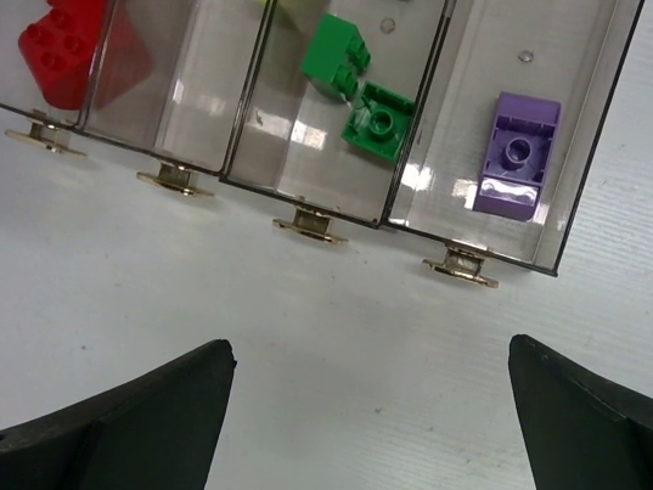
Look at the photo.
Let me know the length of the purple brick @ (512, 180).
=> Maybe 61 millimeters.
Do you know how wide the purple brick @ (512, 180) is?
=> 31 millimeters, roughly.
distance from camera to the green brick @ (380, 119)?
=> Roughly 256 millimeters from the viewpoint.
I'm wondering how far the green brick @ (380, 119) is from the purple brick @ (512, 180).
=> Roughly 77 millimeters.
